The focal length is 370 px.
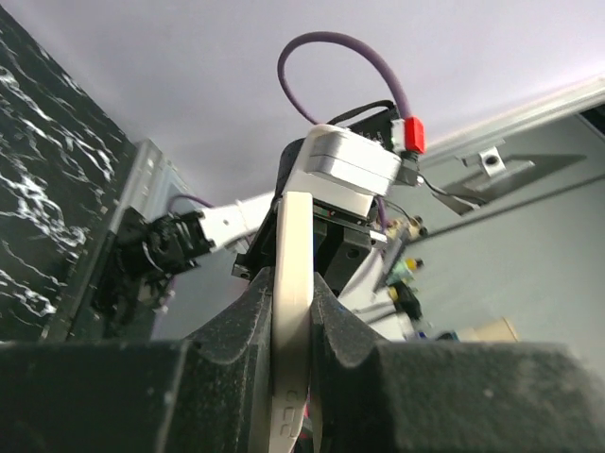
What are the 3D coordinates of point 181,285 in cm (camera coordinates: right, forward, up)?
(-21.5, 70.1, -10.6)

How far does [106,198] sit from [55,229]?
122 millimetres

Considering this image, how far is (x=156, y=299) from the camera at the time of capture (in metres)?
0.616

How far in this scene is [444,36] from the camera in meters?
0.625

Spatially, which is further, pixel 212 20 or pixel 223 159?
pixel 223 159

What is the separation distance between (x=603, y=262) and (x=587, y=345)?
59.6 cm

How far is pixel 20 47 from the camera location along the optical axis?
53.4 centimetres

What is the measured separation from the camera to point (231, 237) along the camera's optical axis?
1.824 ft

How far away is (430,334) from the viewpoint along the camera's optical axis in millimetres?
2425

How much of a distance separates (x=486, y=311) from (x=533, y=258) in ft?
1.739

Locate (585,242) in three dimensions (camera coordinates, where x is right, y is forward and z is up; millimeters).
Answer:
(1981, 2497, -85)

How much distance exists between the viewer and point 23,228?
44.4 centimetres

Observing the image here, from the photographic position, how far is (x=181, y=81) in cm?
65.7

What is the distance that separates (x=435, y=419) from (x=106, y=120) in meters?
0.751

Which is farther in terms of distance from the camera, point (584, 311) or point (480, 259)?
point (480, 259)

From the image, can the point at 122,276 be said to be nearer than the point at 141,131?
Yes

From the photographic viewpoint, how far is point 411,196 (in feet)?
10.464

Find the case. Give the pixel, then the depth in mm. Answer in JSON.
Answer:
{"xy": [294, 222], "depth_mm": 132}
